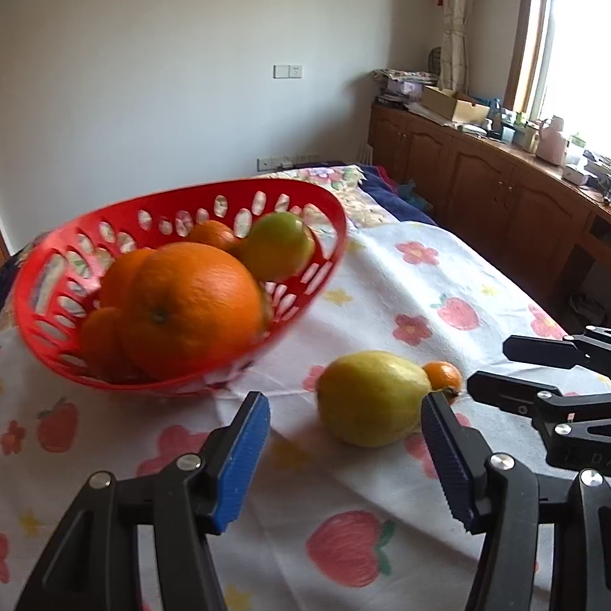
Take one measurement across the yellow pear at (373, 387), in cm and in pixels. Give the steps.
Real size ≈ 5.9 cm
Opposite edges: (353, 445), (386, 351)
Size in the image = sqrt((386 - 353)^2 + (445 - 351)^2) = 100 px
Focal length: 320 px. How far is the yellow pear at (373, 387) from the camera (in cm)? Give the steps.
Depth = focal length * real size / size in the image = 320 * 5.9 / 100 = 18.9 cm
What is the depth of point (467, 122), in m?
1.359
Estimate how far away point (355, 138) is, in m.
1.967
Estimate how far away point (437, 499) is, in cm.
17.8
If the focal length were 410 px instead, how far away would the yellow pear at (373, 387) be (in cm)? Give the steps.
Depth = focal length * real size / size in the image = 410 * 5.9 / 100 = 24.2 cm
